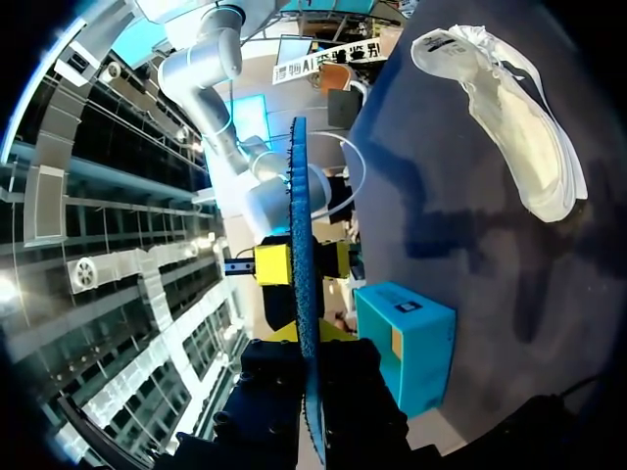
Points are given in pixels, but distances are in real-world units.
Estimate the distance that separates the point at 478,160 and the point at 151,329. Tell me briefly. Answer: I get 5.30 m.
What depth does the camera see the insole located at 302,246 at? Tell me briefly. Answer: Roughly 0.08 m.
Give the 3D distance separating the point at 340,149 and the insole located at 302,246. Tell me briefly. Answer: Just about 2.20 m.
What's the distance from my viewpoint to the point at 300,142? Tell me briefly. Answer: Looks like 0.09 m.
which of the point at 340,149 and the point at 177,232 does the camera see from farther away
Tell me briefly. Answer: Farther: the point at 177,232
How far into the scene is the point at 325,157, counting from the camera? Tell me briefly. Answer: The point at 325,157 sits about 2.08 m away.
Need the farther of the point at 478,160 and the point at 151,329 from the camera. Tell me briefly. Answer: Looks like the point at 151,329.
